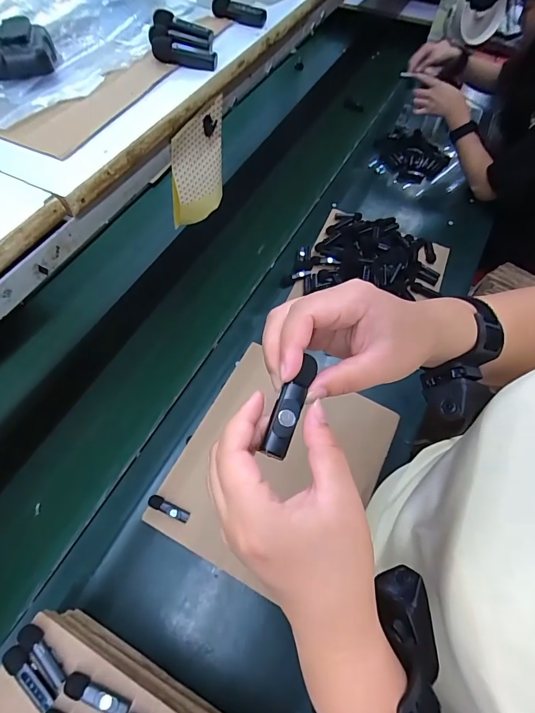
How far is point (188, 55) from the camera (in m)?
0.376
